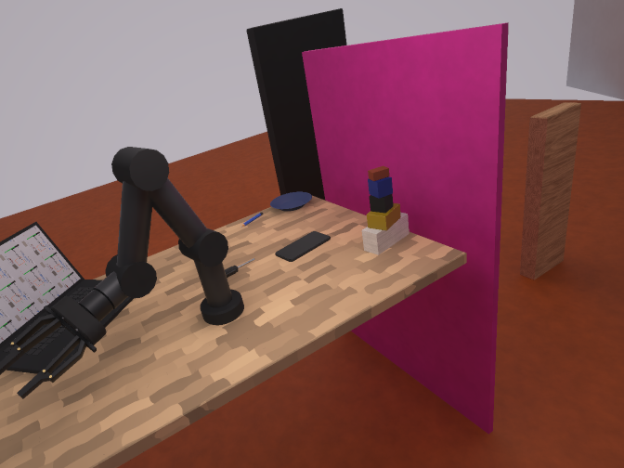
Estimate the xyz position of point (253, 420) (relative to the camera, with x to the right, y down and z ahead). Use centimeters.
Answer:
(-21.7, 68.3, 150.2)

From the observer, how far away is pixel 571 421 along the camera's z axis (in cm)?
135.4

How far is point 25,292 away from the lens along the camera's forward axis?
3.322 feet

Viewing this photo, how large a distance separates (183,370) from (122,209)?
1.086 feet

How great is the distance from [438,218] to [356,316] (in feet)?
1.473

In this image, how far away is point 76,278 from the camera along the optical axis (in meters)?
1.149

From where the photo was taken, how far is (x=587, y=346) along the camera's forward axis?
161.0 cm

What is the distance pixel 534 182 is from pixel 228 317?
4.887 feet

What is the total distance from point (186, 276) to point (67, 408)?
448 millimetres

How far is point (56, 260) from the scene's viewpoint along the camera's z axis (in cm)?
111.5

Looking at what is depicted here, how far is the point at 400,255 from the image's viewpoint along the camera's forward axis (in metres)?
1.041

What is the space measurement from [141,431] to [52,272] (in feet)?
2.137

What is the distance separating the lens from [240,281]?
104.7 cm

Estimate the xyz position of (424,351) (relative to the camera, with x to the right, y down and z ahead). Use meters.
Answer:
(0.383, 0.402, 1.458)

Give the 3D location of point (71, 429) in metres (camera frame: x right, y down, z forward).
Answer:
(-0.423, 0.344, 0.690)

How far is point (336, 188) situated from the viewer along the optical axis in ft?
4.989

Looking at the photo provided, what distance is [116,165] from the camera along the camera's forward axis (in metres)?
0.708
